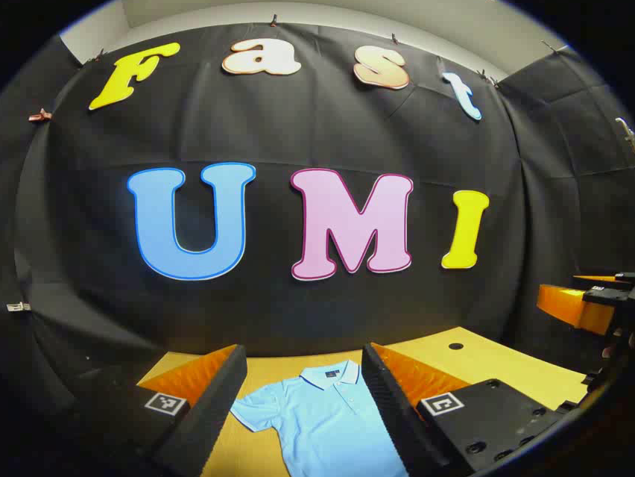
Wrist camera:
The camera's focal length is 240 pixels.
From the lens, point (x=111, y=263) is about 46.9 centimeters away.
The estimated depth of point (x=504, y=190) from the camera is 68.7 centimeters.
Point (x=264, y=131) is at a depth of 55.2 centimeters.
